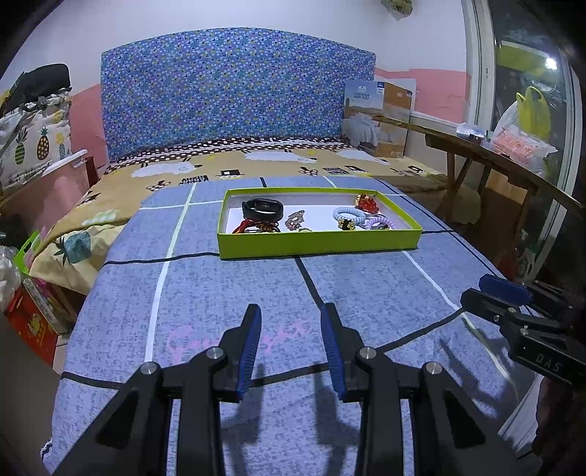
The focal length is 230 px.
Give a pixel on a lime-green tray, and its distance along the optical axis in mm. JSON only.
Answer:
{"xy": [318, 244], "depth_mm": 266}

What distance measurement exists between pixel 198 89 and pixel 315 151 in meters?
0.846

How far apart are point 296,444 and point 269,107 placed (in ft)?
5.221

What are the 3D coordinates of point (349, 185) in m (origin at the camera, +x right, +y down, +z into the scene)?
(0.140, -0.156, 0.503)

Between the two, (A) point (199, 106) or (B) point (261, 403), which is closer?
(B) point (261, 403)

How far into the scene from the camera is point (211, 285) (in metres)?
0.221

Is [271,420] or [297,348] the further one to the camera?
[297,348]

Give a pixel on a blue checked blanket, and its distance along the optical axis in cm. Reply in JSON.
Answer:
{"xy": [226, 293], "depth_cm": 21.3}

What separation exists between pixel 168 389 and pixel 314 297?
0.554 ft

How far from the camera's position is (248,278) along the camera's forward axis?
0.233 meters

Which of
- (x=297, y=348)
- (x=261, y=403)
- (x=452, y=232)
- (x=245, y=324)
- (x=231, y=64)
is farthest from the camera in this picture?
(x=231, y=64)

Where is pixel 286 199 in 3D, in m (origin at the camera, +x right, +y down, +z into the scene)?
(-0.006, -0.091, 0.384)

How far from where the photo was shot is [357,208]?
391 millimetres

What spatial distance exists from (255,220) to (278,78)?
138.7 centimetres

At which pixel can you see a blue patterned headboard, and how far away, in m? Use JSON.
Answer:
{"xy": [237, 91], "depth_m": 1.133}

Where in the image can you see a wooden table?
(487, 154)

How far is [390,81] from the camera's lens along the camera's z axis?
50.56 inches

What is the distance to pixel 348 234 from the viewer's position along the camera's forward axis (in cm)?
26.5

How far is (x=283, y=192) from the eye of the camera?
14.89 inches

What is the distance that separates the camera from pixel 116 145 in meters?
1.011

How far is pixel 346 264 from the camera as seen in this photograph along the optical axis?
260 mm

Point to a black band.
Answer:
[263,208]

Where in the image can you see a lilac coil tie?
[382,221]
